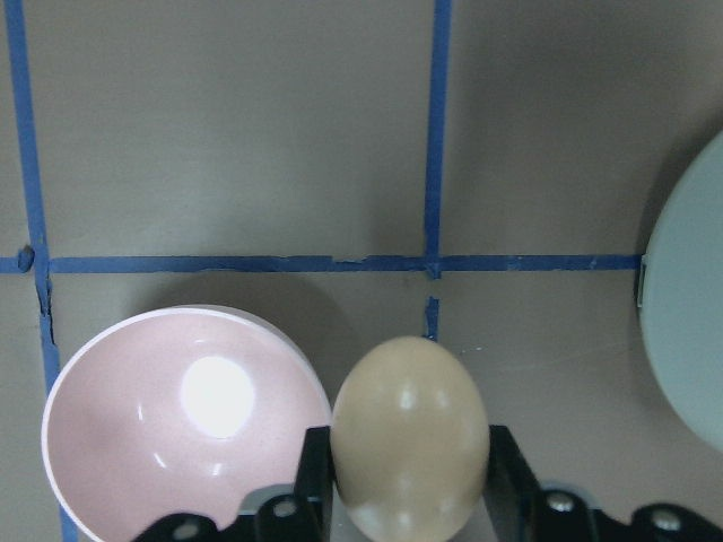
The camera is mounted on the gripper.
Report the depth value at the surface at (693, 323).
0.288 m
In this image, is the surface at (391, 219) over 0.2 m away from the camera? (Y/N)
Y
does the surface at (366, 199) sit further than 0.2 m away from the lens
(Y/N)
Y
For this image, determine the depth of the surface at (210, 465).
0.337 m
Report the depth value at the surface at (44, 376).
0.333 m
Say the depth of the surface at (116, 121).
0.305 m
